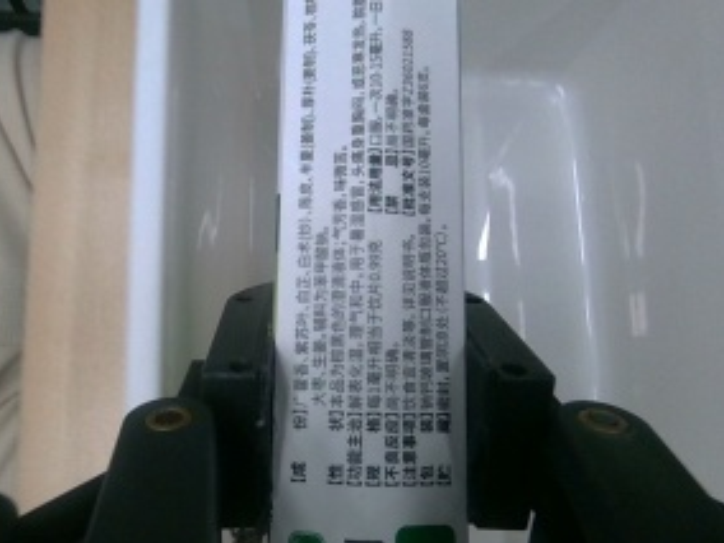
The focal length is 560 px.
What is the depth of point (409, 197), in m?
0.09
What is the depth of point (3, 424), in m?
0.29
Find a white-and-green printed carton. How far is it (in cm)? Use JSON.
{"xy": [370, 256], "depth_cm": 8.7}
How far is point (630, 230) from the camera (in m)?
0.25
